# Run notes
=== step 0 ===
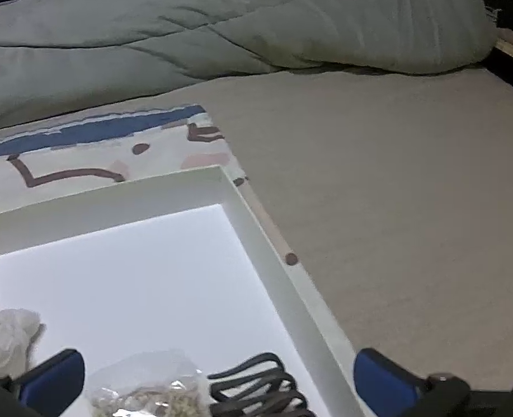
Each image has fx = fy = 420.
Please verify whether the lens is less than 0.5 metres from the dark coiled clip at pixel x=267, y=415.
Yes.

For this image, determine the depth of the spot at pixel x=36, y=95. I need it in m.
About 0.626 metres.

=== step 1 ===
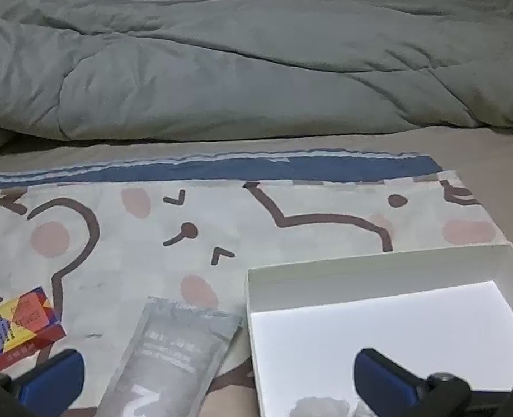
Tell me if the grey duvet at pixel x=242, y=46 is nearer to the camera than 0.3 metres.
No.

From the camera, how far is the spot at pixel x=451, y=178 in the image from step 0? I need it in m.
About 0.581 metres.

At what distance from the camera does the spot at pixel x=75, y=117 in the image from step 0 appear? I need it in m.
About 0.652 metres.

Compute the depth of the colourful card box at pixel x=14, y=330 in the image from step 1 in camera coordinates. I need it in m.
About 0.308 metres.

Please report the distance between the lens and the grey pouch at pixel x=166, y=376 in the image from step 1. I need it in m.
About 0.277 metres.

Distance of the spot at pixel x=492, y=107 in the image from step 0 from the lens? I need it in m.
About 0.832 metres.

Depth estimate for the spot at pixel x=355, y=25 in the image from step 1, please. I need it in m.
About 0.682 metres.

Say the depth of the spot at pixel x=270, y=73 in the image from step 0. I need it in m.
About 0.825 metres.

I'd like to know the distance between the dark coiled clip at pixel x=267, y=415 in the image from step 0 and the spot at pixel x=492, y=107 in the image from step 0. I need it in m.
About 0.880 metres.

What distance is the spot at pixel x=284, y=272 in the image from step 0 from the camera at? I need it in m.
About 0.339 metres.

